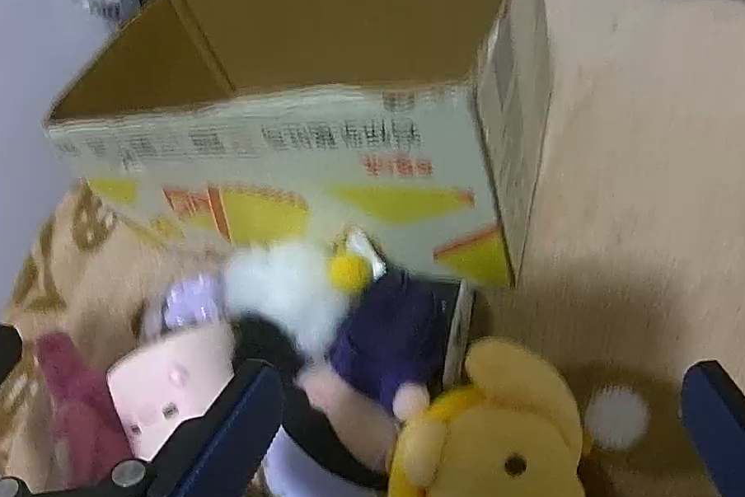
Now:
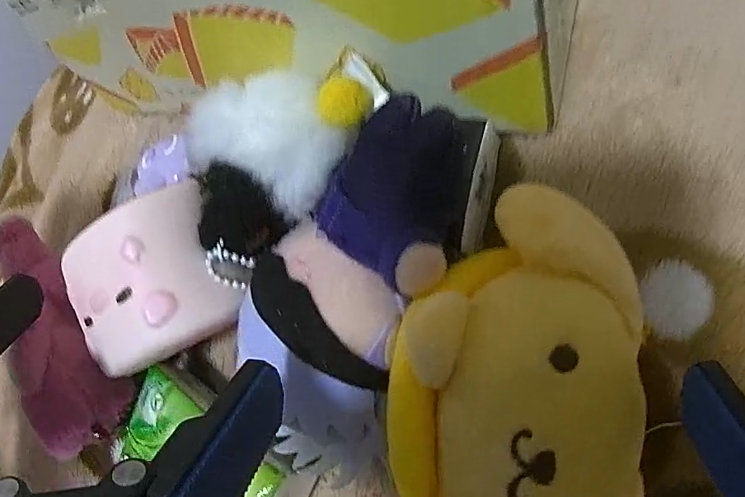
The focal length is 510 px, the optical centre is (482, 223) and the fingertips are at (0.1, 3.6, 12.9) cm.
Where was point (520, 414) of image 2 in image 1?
out of view
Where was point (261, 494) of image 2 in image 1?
out of view
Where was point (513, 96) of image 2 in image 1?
[481, 263]
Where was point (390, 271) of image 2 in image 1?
[388, 402]
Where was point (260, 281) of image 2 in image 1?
[286, 407]
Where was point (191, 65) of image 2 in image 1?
[219, 222]
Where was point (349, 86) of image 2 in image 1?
[353, 260]
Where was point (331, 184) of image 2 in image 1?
[341, 336]
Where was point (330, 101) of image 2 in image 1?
[339, 272]
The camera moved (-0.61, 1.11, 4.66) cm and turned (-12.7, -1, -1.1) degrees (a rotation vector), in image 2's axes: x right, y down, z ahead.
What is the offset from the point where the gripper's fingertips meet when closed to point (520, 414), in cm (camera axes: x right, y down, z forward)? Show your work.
In image 1: out of view, so can't triangulate
Estimated depth ≈ 10.3 cm
Right of the camera ≈ 0.8 cm
Down from the camera ≈ 4.1 cm
Offset = (right, down, depth) - fingertips = (0.8, 4.1, 10.3) - (0.1, 3.6, 12.9) = (0.7, 0.5, -2.6) cm
If I closed now, would that point be between the fingertips? maybe
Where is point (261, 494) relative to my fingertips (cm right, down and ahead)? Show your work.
In image 1: out of view, so can't triangulate
Estimated depth ≈ 13.0 cm
Right of the camera ≈ -6.8 cm
Down from the camera ≈ 8.3 cm
Offset = (right, down, depth) - fingertips = (-6.8, 8.3, 13.0) - (0.1, 3.6, 12.9) = (-6.9, 4.7, 0.1) cm
If I closed now, would that point be between the fingertips? no
